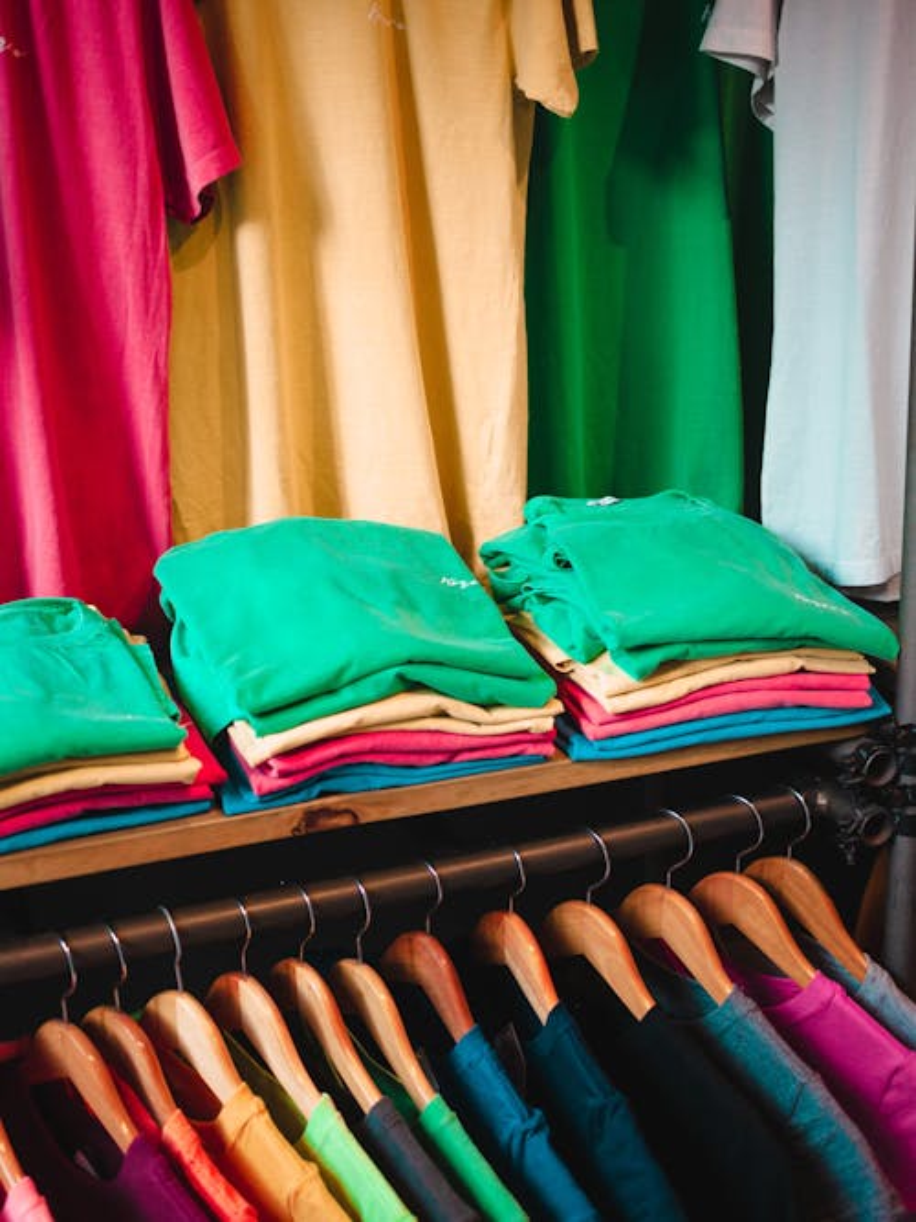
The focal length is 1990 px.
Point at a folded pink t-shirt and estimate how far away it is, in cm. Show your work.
Pixel: (387, 752)
Endpoints: (240, 766), (556, 737)
Size in the image = √((556 − 240)² + (766 − 737)²) = 317 px
Actual size ≈ 24.6 cm
Distance from the camera = focal length × actual size ÷ size in the image = 1990 × 24.6 ÷ 317 = 154.4 cm
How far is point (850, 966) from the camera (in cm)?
162.6
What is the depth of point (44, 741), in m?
1.431
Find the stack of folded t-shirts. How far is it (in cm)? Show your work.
Pixel: (680, 623)
Endpoints: (490, 568), (885, 704)
Size in the image = √((885 − 490)² + (704 − 568)²) = 418 px
Actual size ≈ 34.9 cm
Distance from the camera = focal length × actual size ÷ size in the image = 1990 × 34.9 ÷ 418 = 166.2 cm
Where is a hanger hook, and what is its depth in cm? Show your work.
Pixel: (176, 948)
Endpoints: (163, 904), (182, 992)
Size in the image = √((182 − 163)² + (992 − 904)²) = 90 px
Actual size ≈ 6.7 cm
Distance from the camera = focal length × actual size ÷ size in the image = 1990 × 6.7 ÷ 90 = 148.1 cm
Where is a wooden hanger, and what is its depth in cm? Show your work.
Pixel: (323, 1015)
Endpoints: (292, 883), (367, 1112)
Size in the image = √((367 − 292)² + (1112 − 883)²) = 241 px
Actual size ≈ 18.0 cm
Distance from the camera = focal length × actual size ÷ size in the image = 1990 × 18.0 ÷ 241 = 148.6 cm
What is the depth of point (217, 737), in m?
1.571
